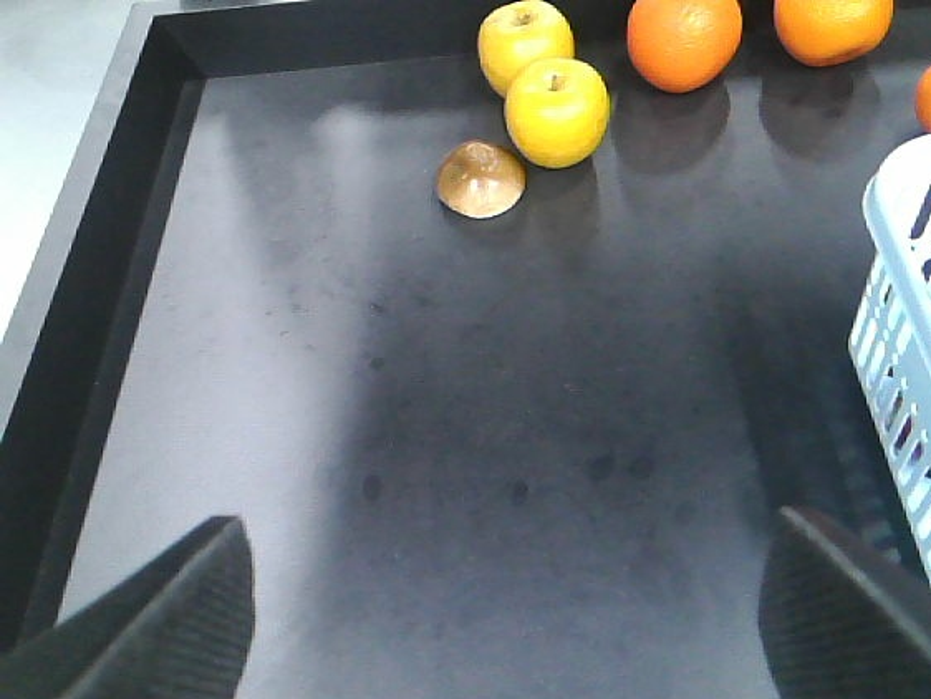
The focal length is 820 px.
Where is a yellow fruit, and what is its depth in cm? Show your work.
Pixel: (557, 103)
Opposite edges: (556, 58), (556, 168)
Span in the image = 168 − 58 = 110 px
Real span ≈ 8.1 cm
Distance = focal length × real span / span in the image = 820 × 8.1 / 110 = 60.4 cm
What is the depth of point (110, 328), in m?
0.59
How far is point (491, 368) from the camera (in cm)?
55.0
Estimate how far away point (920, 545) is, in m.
0.44
